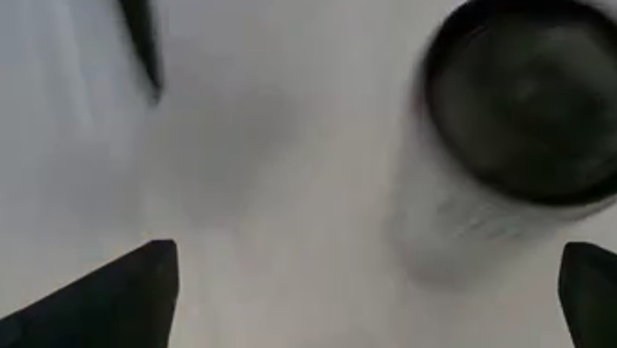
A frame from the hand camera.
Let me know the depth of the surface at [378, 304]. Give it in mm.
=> Approximately 273 millimetres.
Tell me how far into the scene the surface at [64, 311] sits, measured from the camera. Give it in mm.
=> Approximately 76 millimetres.
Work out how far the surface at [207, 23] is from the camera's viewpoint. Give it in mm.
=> Approximately 322 millimetres.
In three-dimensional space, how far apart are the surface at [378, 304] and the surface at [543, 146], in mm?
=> Approximately 142 millimetres.
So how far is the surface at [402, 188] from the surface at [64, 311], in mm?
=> Approximately 225 millimetres.
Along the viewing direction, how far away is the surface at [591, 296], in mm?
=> Approximately 94 millimetres.
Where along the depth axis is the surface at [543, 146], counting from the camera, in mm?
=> Approximately 150 millimetres.
